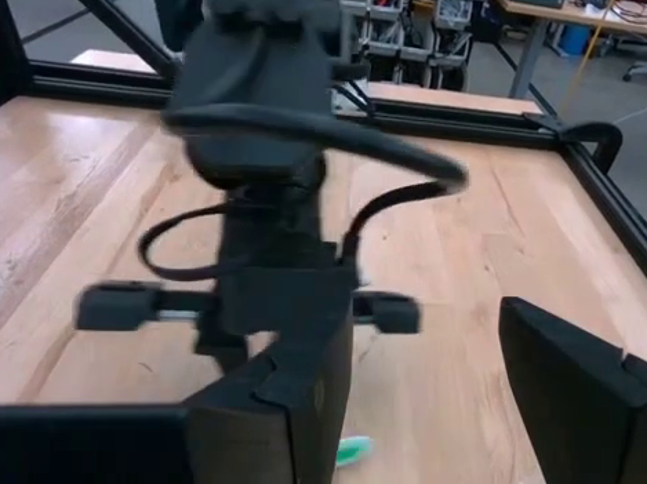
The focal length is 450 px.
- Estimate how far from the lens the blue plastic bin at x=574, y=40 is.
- 399.4cm.
